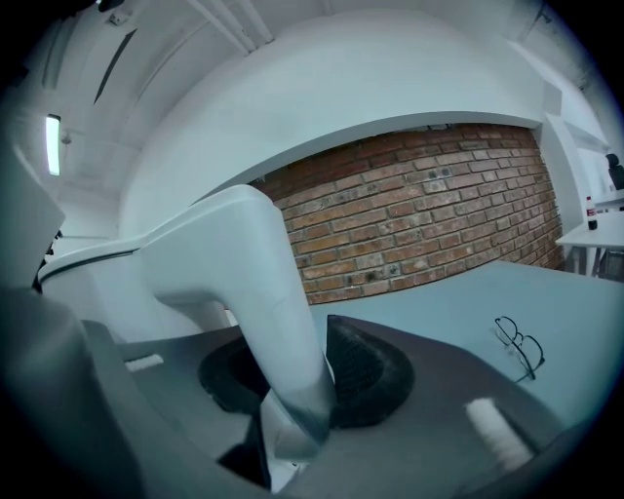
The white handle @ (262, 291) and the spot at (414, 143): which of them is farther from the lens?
It's the spot at (414, 143).
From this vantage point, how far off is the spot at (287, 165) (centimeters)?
Maybe 69.3 cm.
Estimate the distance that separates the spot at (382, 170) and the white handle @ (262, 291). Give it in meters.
Best guess: 0.700 m.
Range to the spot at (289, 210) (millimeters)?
About 692 mm from the camera.
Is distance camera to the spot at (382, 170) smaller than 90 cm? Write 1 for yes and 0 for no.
1
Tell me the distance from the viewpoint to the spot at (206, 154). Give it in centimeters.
69.8 cm.
